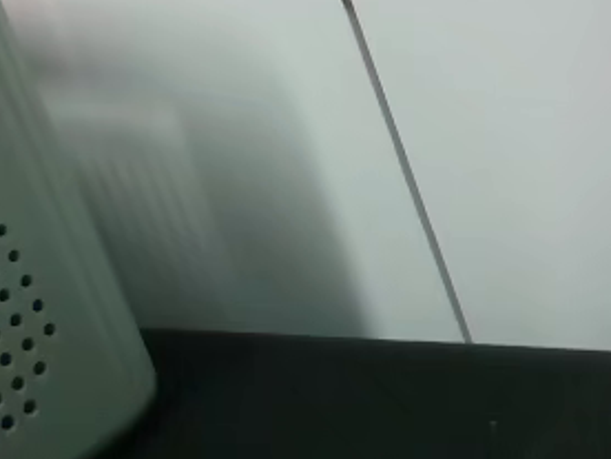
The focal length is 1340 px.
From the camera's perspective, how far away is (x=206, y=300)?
0.642 metres

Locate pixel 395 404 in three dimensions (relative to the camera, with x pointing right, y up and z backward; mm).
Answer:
(32, -62, -468)

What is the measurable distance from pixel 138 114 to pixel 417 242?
14.5 cm

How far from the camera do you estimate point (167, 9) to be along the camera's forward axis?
0.561 metres

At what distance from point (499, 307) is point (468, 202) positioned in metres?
0.048

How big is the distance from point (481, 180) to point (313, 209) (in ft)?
0.287

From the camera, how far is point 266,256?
60.2 centimetres

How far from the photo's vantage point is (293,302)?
0.606 metres

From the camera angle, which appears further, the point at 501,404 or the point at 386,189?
the point at 386,189

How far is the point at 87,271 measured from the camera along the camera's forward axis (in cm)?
49.3

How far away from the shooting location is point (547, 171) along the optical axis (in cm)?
48.9

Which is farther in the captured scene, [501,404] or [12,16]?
[12,16]

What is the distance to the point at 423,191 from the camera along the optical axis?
528 millimetres

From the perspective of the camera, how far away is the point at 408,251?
0.550 m

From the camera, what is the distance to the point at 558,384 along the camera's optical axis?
1.438ft

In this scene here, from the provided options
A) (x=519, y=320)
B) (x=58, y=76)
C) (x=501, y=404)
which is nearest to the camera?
(x=501, y=404)

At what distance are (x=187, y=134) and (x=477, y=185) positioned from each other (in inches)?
5.67

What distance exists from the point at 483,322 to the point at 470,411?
10.6 centimetres

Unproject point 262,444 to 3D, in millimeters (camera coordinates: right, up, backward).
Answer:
(-15, -77, -475)

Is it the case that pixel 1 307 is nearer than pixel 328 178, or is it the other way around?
pixel 1 307

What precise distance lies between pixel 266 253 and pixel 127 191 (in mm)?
80

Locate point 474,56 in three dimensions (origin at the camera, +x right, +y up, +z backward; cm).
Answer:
(6.0, 6.1, -48.2)

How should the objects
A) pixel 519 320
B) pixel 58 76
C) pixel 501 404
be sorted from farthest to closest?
1. pixel 58 76
2. pixel 519 320
3. pixel 501 404
